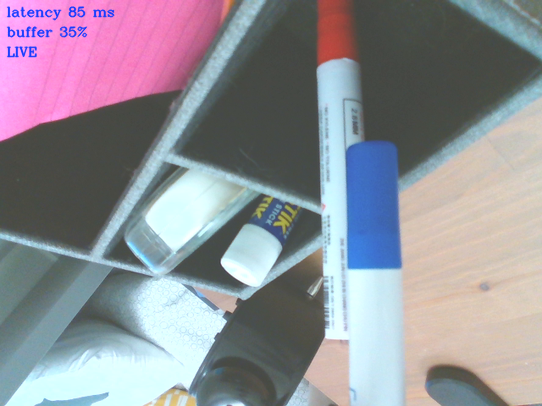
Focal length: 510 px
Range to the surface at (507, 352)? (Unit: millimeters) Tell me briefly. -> About 325 mm.
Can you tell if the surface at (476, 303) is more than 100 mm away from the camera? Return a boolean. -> true
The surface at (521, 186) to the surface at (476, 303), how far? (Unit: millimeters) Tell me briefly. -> Around 92 mm, point to point.
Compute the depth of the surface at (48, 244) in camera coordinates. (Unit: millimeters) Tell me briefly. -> Roughly 214 mm from the viewpoint.
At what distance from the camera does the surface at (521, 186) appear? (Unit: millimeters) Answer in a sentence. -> The depth is 242 mm.
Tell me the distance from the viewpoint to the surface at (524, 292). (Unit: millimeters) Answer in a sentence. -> It's roughly 286 mm from the lens.
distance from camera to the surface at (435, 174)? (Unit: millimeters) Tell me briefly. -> Looks like 254 mm.
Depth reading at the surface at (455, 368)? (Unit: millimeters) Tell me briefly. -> 352 mm or so.
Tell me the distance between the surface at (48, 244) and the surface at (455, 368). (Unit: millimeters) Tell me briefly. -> 274 mm
